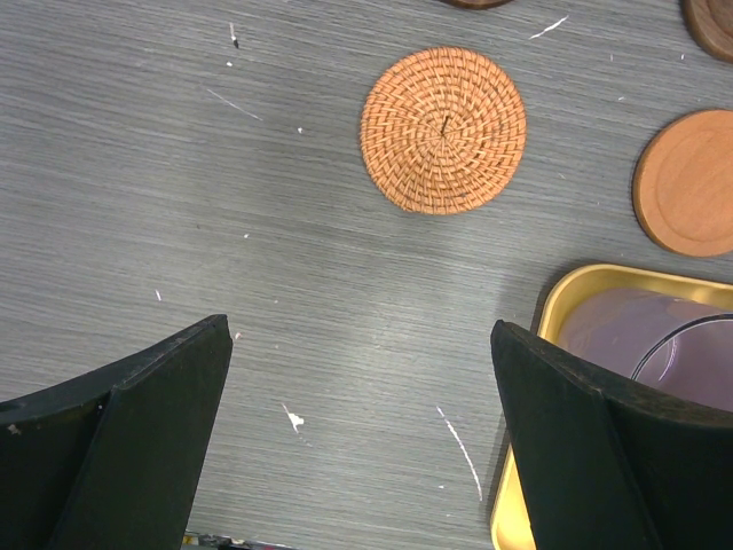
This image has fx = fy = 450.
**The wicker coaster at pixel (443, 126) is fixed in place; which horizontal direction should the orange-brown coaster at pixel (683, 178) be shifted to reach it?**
left

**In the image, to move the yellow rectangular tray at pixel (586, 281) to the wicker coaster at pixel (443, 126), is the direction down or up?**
up

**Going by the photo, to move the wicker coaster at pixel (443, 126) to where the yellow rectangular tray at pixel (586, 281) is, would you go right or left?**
right

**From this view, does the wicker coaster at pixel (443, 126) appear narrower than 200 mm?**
yes

